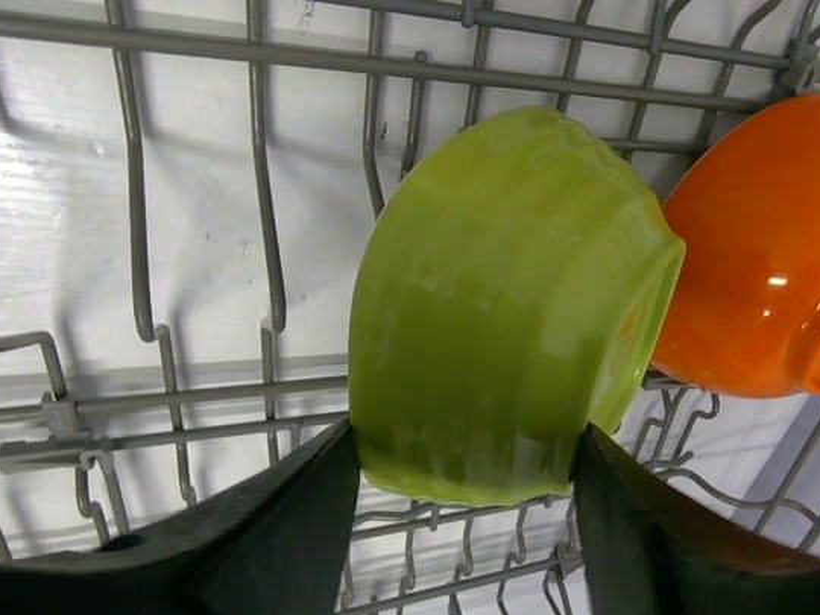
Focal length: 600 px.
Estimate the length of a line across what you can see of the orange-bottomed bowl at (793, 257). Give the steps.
Physical span ~ 9.9 cm
Edge pixels: (789, 393), (813, 94)
Span in pixels = sqrt((813 - 789)**2 + (393 - 94)**2) = 300 px
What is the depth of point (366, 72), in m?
0.154
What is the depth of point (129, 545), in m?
0.074
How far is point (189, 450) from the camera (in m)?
0.205
